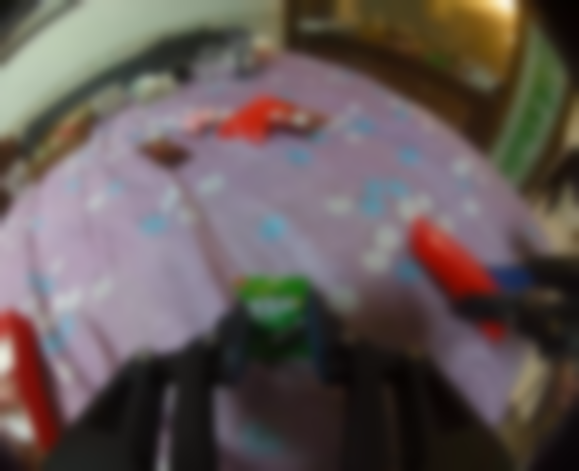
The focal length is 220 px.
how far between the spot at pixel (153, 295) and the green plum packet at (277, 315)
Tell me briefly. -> Estimated: 9 centimeters.
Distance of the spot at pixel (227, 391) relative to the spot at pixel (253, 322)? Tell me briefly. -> Estimated: 5 centimeters.
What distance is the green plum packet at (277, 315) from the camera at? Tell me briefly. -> Maybe 10 centimeters.
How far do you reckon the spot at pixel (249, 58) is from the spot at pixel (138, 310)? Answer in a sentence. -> They're about 53 centimeters apart.
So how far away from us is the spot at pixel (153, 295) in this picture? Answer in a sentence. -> It's 13 centimeters away.
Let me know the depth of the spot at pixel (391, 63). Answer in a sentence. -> It's roughly 65 centimeters from the lens.
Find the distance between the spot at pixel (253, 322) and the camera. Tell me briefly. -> Roughly 10 centimeters from the viewpoint.
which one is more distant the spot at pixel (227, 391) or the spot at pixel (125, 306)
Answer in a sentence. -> The farther one is the spot at pixel (125, 306).
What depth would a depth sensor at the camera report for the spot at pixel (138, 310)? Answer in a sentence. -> That's 12 centimeters.
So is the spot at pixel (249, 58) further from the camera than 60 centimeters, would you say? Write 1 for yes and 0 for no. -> 0
